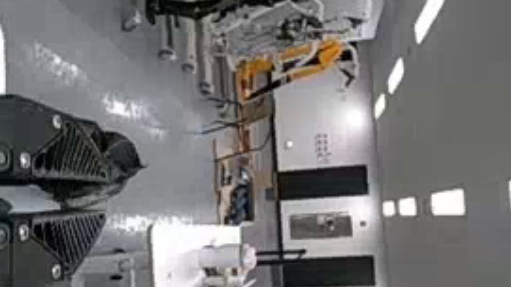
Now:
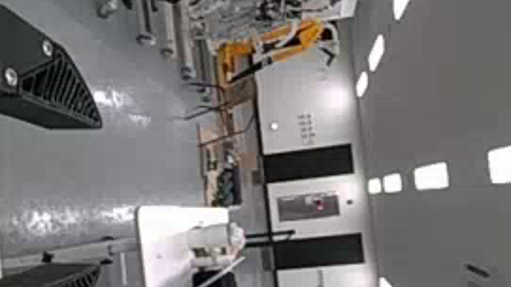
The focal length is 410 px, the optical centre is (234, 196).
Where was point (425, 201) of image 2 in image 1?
[440, 227]
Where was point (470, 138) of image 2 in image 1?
[490, 166]
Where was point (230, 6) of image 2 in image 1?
[252, 25]
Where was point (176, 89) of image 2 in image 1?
[194, 104]
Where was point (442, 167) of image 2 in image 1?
[459, 193]
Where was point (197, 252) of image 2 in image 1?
[207, 271]
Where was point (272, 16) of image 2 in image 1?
[293, 35]
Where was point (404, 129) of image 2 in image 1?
[421, 153]
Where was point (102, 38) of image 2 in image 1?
[125, 52]
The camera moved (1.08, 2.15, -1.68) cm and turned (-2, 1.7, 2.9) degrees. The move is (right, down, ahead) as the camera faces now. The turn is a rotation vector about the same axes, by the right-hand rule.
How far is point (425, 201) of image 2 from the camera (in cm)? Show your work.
Match in image 1: (440, 227)
Lens distortion: small
Corrected for the turn = (440, 227) rotated by (2, -1.7, -2.9) degrees = (426, 202)
Shift in x = 426 - 425 = 1 px, too small to triangulate
Depth by eye: about 521.7 cm
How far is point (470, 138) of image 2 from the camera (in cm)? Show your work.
Match in image 1: (490, 166)
Lens distortion: small
Corrected for the turn = (490, 166) rotated by (2, -1.7, -2.9) degrees = (472, 140)
Shift in x = 472 - 470 = 2 px, too small to triangulate
Depth by eye: about 367.6 cm
